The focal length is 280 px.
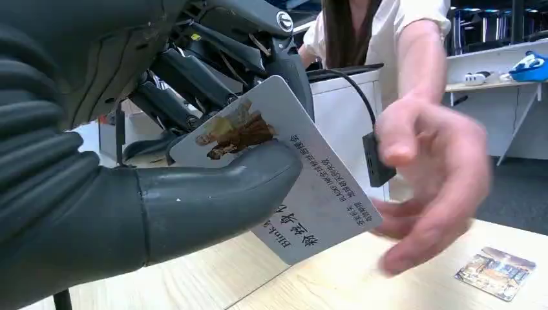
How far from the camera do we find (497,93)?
1.79 meters

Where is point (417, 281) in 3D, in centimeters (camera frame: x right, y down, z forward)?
(15.8, 14.1, 32.1)

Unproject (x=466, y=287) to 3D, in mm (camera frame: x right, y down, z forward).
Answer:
(202, 139, 301)

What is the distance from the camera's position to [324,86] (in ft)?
1.30

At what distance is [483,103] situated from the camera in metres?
1.86

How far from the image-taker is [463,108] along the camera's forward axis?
6.381 ft

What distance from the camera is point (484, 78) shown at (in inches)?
66.70

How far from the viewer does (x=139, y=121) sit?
3.610ft

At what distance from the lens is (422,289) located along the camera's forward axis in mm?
308

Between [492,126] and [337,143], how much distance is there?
1.96 meters

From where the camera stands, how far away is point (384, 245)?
39.7 cm

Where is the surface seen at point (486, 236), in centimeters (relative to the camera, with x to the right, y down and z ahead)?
(28.1, 10.5, 37.7)

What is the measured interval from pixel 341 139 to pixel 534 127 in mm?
1921

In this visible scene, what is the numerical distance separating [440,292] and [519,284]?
8.2cm

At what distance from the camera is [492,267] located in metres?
0.32
